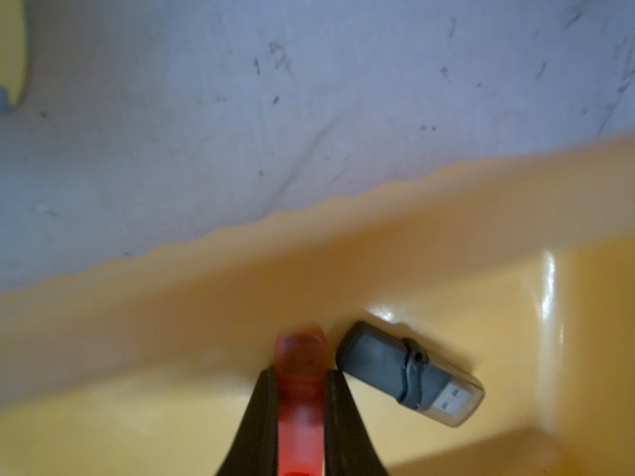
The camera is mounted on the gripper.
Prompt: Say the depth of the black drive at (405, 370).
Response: Looks like 9.4 cm.

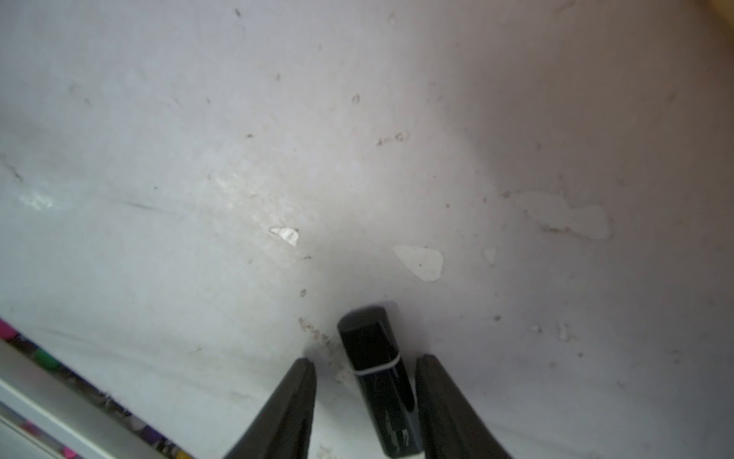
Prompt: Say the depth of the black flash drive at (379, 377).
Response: Looks like 8.6 cm.

